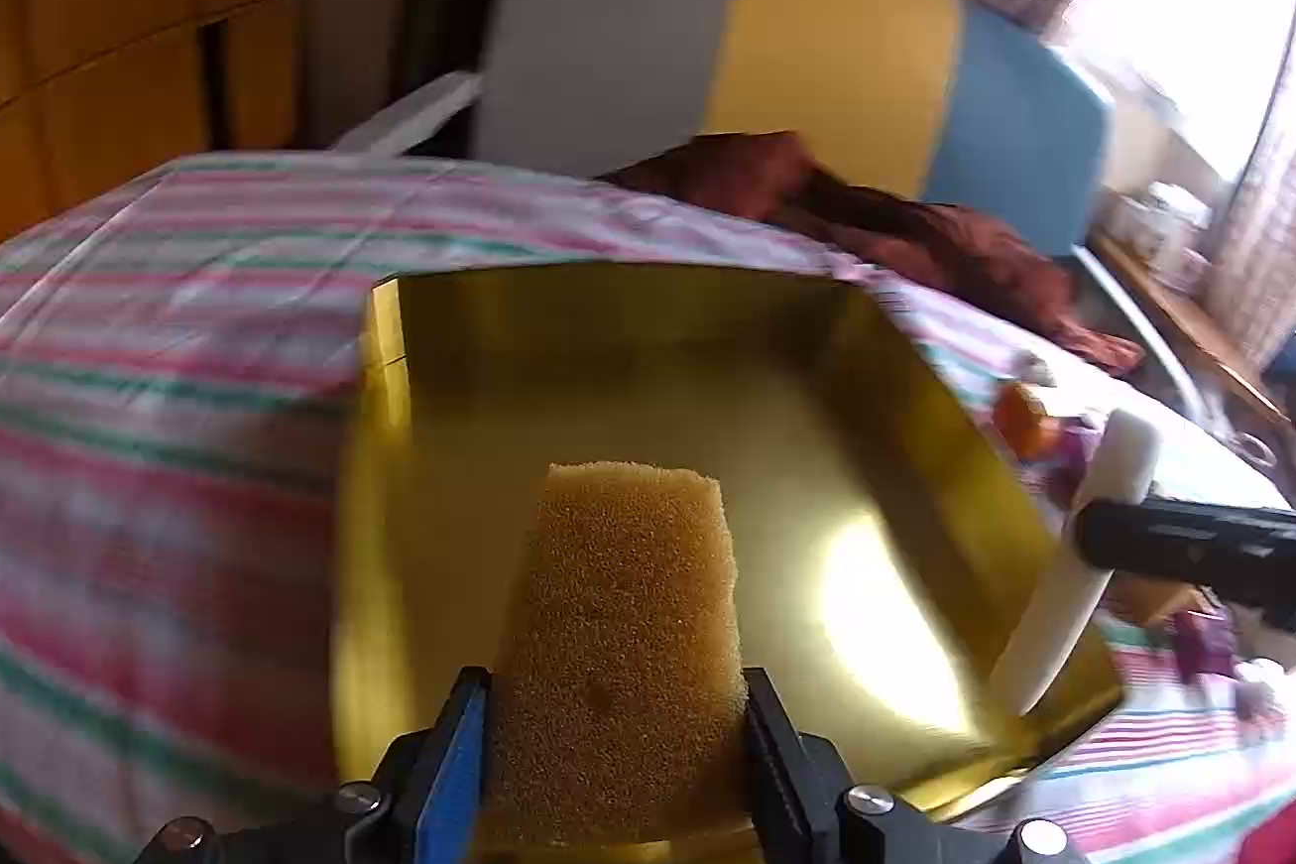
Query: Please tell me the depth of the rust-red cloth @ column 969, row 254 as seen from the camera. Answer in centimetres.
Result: That's 53.5 centimetres.
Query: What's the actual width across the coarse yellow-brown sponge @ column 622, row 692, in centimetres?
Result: Around 4.6 centimetres across.
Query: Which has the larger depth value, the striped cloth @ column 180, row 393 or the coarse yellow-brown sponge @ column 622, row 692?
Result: The more distant is the striped cloth.
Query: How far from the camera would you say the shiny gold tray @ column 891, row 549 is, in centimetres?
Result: Approximately 26.6 centimetres.
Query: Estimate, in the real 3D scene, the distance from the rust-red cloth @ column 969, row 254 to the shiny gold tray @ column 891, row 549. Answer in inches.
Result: I get 18.9 inches.
